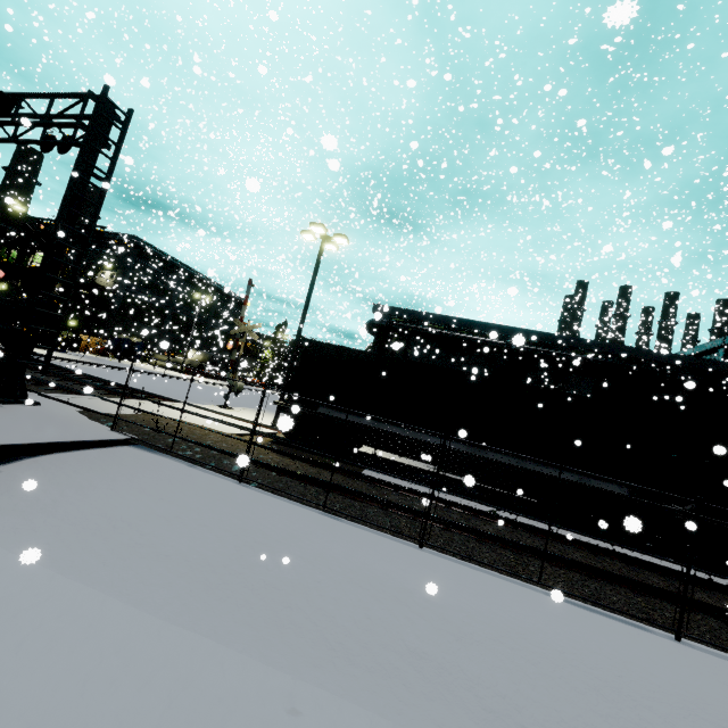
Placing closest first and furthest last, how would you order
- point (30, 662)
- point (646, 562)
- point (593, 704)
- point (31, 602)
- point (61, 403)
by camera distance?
1. point (30, 662)
2. point (31, 602)
3. point (593, 704)
4. point (646, 562)
5. point (61, 403)

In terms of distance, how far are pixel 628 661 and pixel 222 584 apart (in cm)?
538

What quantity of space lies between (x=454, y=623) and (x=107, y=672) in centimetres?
381

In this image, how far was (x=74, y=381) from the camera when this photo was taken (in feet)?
55.2

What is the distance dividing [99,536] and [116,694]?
3.27 meters

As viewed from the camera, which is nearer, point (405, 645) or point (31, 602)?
point (31, 602)

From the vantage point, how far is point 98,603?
323cm

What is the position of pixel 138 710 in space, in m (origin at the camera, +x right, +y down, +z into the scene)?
(-1.47, 2.26, 2.37)

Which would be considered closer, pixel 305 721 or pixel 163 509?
pixel 305 721

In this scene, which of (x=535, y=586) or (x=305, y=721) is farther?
(x=535, y=586)

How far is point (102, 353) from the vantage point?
42.1 meters

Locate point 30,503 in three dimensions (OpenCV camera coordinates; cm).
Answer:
(-500, 209, 545)

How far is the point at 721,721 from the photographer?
4012 millimetres

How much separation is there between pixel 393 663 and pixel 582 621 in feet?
11.3

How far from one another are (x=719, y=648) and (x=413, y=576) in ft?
16.2

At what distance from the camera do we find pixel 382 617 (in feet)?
15.1

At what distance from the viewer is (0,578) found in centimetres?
322

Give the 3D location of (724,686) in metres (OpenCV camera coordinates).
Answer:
(4.68, 4.19, 4.73)

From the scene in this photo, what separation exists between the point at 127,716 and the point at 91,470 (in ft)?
19.3

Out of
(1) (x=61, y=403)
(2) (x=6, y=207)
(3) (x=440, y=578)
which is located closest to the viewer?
(3) (x=440, y=578)

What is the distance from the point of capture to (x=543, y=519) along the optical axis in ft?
37.1

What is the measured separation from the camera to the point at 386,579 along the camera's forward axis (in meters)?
5.33

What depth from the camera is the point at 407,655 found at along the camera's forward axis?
4164mm
